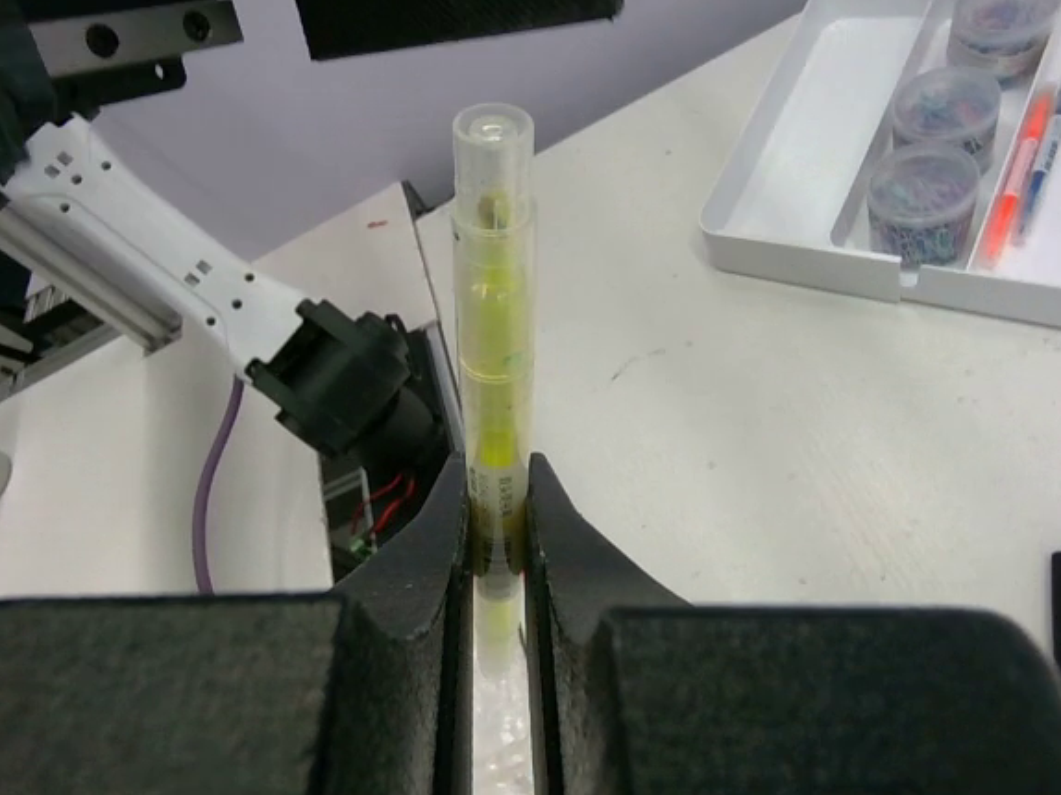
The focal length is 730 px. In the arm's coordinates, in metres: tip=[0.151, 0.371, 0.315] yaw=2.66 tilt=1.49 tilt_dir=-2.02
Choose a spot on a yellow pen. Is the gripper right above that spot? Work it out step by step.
Yellow pen: at (492, 318)
Going straight down, the gripper lands at: (738, 705)
Offset right in the image: about 0.023 m, after correcting for the viewing angle (in raw pixels, the point is left of the landing spot)
Offset up in the image: about -0.011 m, after correcting for the viewing angle (in raw pixels, the point is above the landing spot)
Image right, in the arm's axes = (cos(yaw), sin(yaw)) = (cos(2.66), sin(2.66)) = (-0.886, 0.463)
Image up, in the arm's axes = (-sin(yaw), cos(yaw)) = (-0.463, -0.886)
Move = offset right * image right + offset up * image up = 0.023 * (-0.886, 0.463) + (-0.011) * (-0.463, -0.886) = (-0.015, 0.020) m
Target = tip + move = (0.151, 0.371) + (-0.015, 0.020) = (0.136, 0.391) m
Distance to move = sqrt((-0.015)^2 + 0.020^2) = 0.025 m
Lined up (within 0.02 m)? 0.025 >= 0.02, so no
